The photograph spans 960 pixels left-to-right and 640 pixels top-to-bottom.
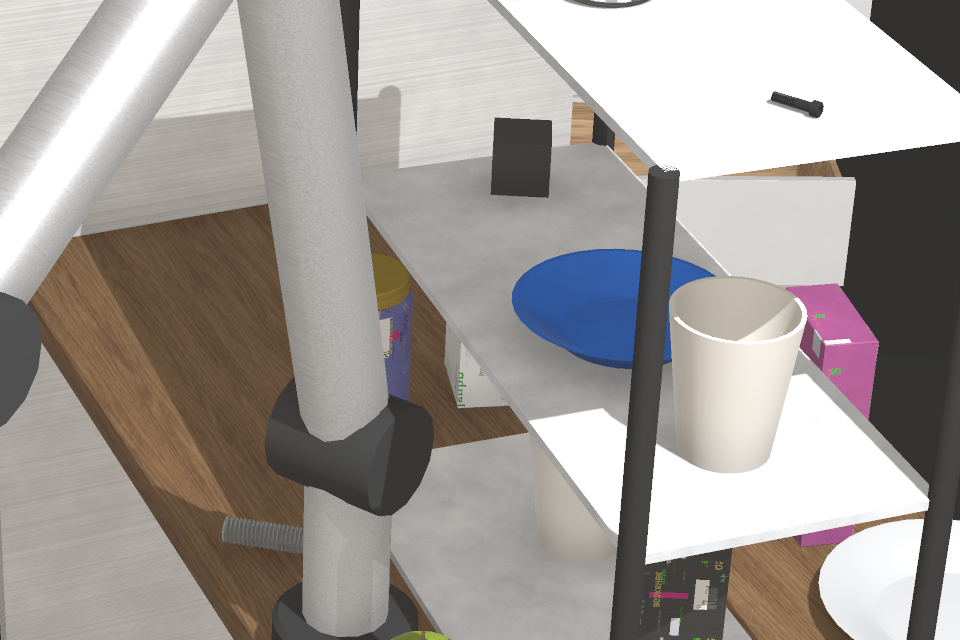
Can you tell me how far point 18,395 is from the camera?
146.0 centimetres

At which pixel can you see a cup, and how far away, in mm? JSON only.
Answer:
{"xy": [729, 374], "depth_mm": 1626}

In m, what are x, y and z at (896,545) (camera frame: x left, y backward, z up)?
(-0.306, -2.039, -0.166)

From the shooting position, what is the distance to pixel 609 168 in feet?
6.632

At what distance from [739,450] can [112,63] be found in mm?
450

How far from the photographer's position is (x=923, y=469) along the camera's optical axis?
10.930 feet

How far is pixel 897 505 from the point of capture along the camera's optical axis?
164.8cm

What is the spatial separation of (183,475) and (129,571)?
545 mm

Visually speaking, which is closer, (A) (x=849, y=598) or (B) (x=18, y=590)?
(A) (x=849, y=598)

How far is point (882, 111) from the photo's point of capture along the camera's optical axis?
1544 millimetres

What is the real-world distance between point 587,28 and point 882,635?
0.558 metres

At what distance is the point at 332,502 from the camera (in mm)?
1826

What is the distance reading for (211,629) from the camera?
2.703 metres

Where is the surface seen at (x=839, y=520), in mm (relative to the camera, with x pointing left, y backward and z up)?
(-212, -1636, -118)

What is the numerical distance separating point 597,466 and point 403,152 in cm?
90.9

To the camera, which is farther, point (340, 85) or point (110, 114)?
point (340, 85)

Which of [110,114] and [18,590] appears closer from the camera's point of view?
[110,114]

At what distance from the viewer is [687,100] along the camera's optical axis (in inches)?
60.85
